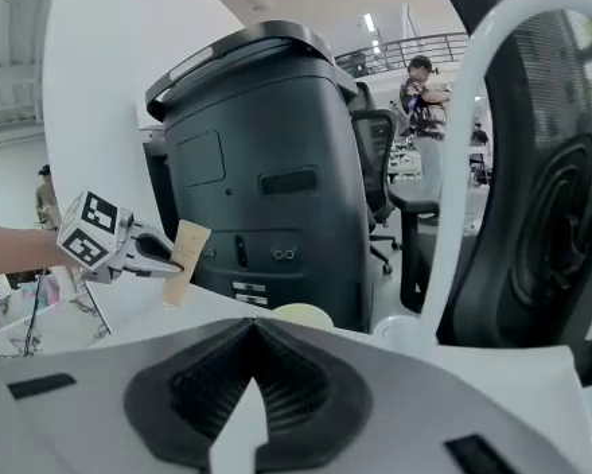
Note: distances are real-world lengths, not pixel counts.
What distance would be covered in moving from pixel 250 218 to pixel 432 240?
0.49 metres

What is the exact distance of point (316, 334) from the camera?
93 mm

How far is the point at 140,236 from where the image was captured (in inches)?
10.58

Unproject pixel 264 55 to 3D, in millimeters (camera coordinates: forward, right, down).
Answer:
(324, -48, -372)

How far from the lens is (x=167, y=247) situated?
0.31m

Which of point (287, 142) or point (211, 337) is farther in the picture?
point (287, 142)

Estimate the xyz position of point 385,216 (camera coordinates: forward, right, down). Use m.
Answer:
(1.265, 0.566, -0.124)

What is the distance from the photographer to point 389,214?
1267 mm

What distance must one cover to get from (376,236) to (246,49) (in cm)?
152.5

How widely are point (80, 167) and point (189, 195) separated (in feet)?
0.94

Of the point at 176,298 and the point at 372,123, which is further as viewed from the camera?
the point at 372,123

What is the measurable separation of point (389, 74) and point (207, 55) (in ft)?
17.12

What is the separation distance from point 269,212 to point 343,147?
21.3 cm

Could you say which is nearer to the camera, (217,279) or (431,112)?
(217,279)

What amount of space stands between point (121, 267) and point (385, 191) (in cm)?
124.6

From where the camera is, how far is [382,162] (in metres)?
1.05

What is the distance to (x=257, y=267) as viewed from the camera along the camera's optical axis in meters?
0.50

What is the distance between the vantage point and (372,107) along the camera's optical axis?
2.916ft

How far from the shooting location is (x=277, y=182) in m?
0.42

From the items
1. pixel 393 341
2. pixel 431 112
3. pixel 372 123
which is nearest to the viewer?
pixel 393 341

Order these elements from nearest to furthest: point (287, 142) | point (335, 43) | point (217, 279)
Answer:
1. point (287, 142)
2. point (217, 279)
3. point (335, 43)

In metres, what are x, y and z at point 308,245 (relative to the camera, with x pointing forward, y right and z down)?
(0.454, 0.029, 0.019)

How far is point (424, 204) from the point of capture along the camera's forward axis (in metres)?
0.37
